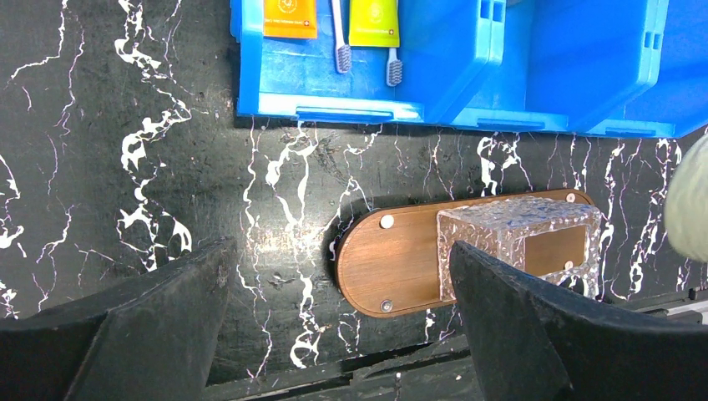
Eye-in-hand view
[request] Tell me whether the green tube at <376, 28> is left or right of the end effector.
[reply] Right
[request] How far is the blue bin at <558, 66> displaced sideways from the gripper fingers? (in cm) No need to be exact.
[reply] Right: 20 cm
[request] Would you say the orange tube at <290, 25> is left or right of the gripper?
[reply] Left
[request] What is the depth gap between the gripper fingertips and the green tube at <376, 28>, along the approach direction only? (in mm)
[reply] 222 mm
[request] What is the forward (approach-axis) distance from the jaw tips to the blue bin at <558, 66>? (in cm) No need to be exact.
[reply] 24 cm
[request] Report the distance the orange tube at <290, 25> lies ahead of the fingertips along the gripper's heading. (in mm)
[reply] 202 mm
